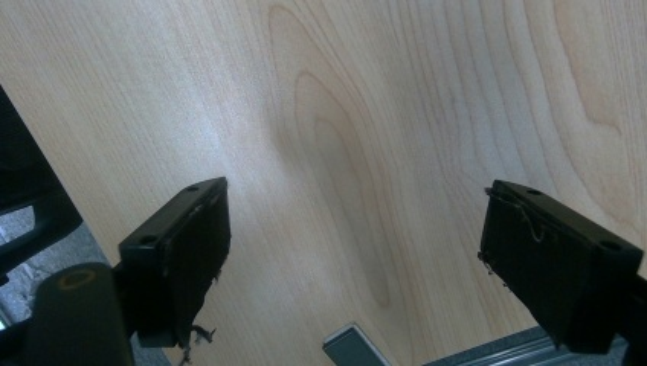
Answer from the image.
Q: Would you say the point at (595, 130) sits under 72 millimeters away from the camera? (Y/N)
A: N.
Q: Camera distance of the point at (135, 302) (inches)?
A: 2.6
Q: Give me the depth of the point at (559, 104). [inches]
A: 6.1
